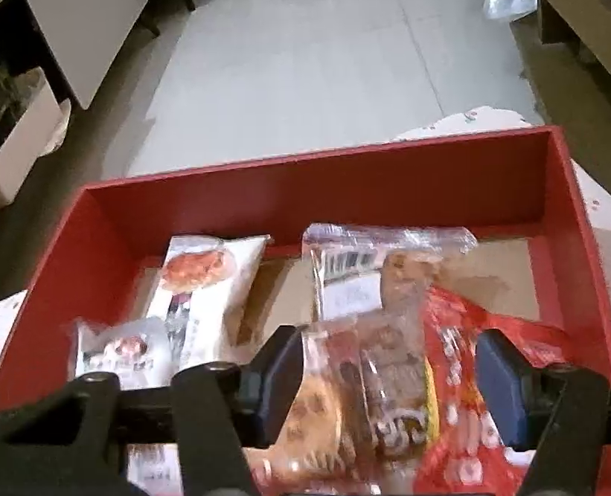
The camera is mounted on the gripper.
* **the point at [106, 33] depth value:** 45.0 in.
* **camera-to-point at [68, 100] distance:** 38.4 in.
* **the point at [516, 5] distance from viewpoint:** 29.2 in.
